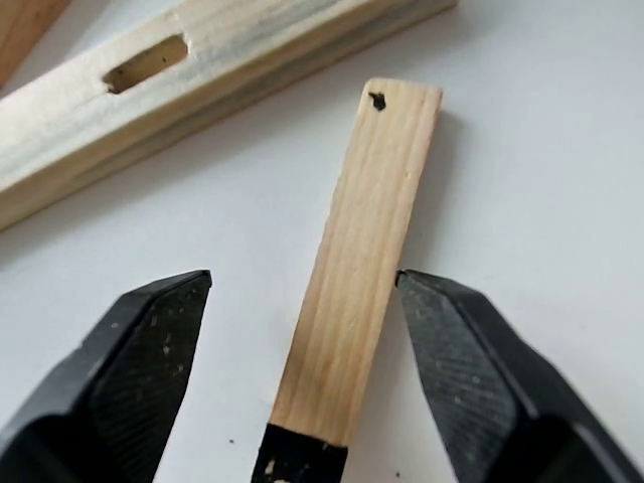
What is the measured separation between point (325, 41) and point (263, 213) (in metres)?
0.064

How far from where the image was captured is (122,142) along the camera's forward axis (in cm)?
11.0

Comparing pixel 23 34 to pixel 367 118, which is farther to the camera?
pixel 23 34

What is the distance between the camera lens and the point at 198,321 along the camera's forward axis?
91 mm

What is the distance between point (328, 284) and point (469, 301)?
0.135 feet

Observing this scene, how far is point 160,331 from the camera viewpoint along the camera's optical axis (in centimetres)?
7.0

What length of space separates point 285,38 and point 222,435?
0.131 m

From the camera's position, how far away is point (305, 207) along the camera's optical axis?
0.358 ft

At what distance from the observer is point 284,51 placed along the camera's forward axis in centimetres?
10.4

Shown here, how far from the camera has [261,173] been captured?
113mm

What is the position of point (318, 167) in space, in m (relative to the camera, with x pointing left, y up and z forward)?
(-0.002, 0.034, 0.110)

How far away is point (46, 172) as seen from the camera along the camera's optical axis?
0.109m

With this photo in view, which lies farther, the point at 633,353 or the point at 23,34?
the point at 23,34

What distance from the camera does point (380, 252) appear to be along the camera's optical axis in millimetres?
95

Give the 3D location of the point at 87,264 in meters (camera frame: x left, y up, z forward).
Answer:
(0.086, -0.001, 0.117)

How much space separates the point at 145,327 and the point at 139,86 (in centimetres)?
8.9

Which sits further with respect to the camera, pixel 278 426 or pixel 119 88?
pixel 119 88

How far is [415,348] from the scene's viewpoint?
0.287 ft

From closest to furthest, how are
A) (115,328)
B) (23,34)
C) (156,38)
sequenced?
(115,328)
(156,38)
(23,34)

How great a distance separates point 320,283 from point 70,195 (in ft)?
0.354

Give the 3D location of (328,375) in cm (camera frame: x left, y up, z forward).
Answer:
(-0.5, -3.4, 9.1)

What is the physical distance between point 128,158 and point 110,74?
29 mm

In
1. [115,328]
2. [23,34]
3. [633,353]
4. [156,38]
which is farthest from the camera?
[23,34]
